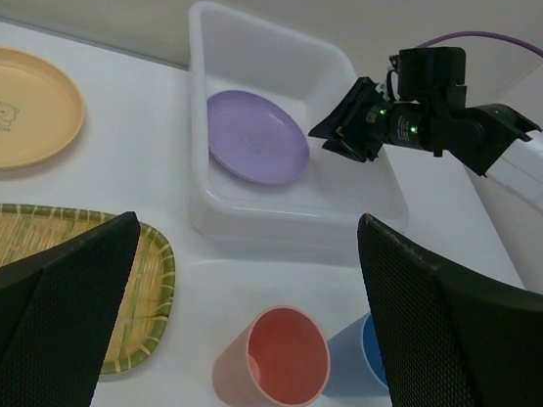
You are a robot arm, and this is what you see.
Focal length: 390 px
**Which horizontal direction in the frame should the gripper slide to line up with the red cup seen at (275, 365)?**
right

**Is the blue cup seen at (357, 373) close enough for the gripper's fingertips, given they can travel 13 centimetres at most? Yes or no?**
no

